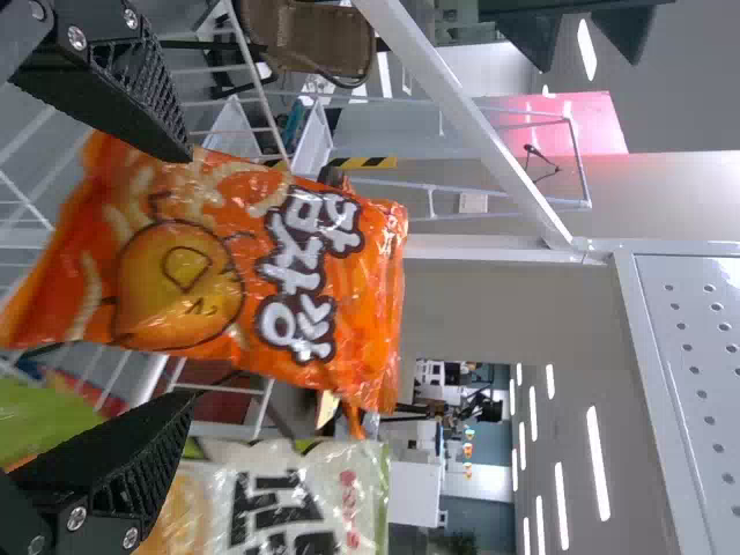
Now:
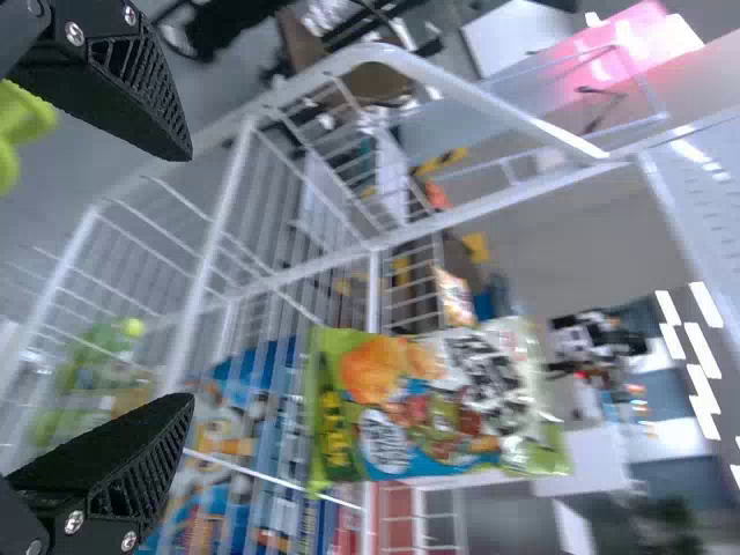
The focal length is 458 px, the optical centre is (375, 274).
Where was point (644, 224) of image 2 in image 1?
[536, 298]
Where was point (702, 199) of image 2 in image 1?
[693, 360]
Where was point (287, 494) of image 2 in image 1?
out of view
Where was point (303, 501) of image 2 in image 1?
out of view
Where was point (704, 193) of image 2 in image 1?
[698, 352]
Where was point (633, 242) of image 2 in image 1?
[520, 310]
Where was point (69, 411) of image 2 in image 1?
out of view
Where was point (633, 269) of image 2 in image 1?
[510, 336]
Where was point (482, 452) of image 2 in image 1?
out of view
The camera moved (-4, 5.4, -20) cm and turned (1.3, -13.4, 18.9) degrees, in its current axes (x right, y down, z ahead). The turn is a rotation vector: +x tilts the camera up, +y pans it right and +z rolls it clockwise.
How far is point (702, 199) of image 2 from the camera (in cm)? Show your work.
In image 1: (693, 360)
Lens distortion: small
Without the rotation = (693, 360) rotated by (-1.3, 13.4, -18.9) degrees = (903, 238)
Disparity in x = 903 - 702 = 201 px
Pixels from centre = 903 - 375 = 528 px
Depth = (focal length * move right - pixels from centre * move ahead) / disparity = (458 * (-4) - 528 * (-20)) / 201 = (-1832 - (-10560)) / 201 = 8728 / 201 = 43.4 cm
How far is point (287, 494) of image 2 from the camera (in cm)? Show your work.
In image 1: out of view, so can't triangulate
Depth ≈ 42.0 cm
